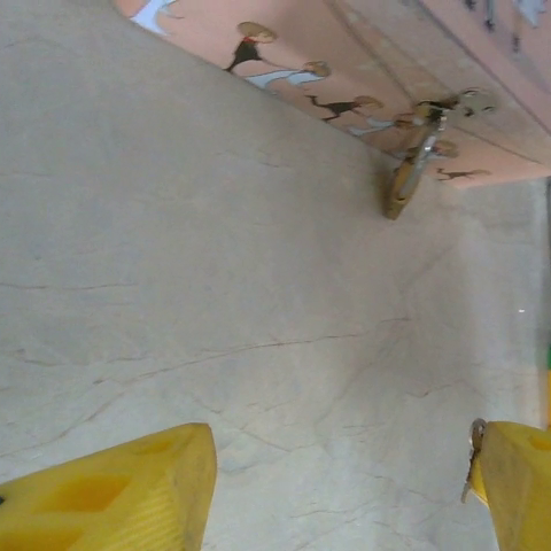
**From the camera's view, to reach the tiny brass padlock at column 398, row 191, which way must the pink tin at column 522, row 69 travel horizontally?**
left

**With the tiny brass padlock at column 398, row 191 as the reference, is the pink tin at column 522, row 69 down or up on screen?**
up

